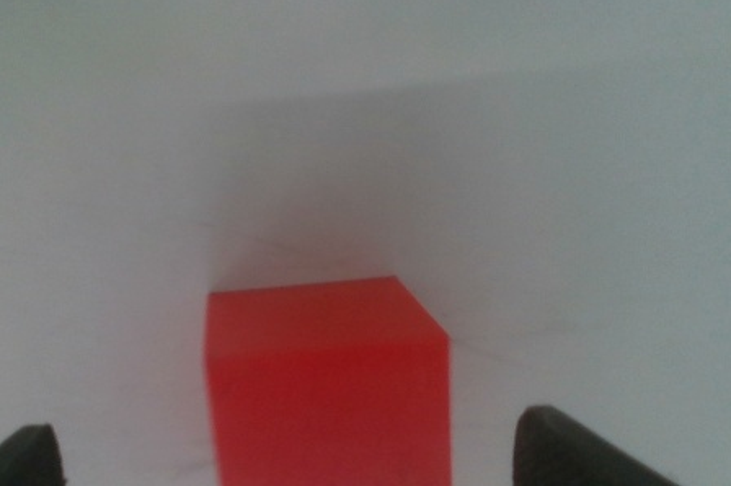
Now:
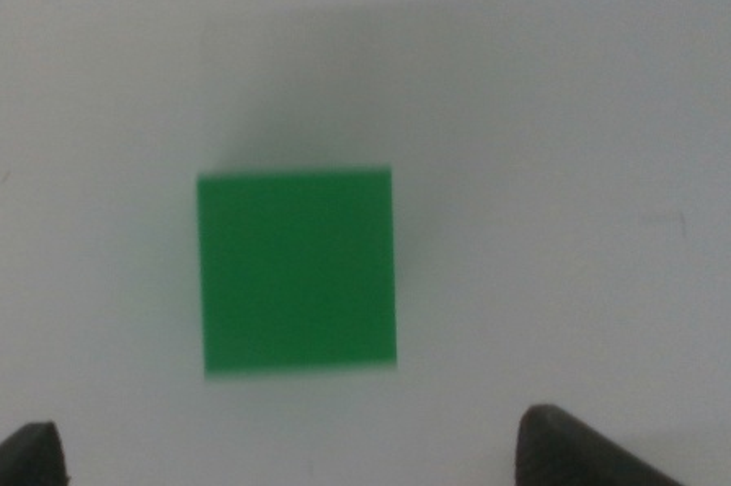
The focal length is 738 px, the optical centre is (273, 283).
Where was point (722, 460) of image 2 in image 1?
[509, 122]
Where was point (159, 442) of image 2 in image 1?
out of view
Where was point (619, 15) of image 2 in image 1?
out of view
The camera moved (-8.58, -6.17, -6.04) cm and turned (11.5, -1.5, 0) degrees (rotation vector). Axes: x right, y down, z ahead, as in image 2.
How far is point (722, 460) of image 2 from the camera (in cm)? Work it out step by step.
Match in image 1: (509, 122)
Lens distortion: small
With the camera's turn undone = (509, 122) rotated by (-11.5, 1.5, 0) degrees = (525, 272)
Parallax in x = 525 - 722 = -197 px
Pixels from centre = 525 - 273 = 252 px
Depth = (focal length * move right - pixels from centre * move ahead) / parallax = (738 * (-8.58) - 252 * (-6.04)) / (-197) = (-6332.04 - (-1522.08)) / (-197) = -4809.96 / (-197) = 24.4 cm
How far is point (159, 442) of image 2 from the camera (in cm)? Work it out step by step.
Match in image 1: out of view, so can't triangulate
Estimated depth ~ 23.5 cm
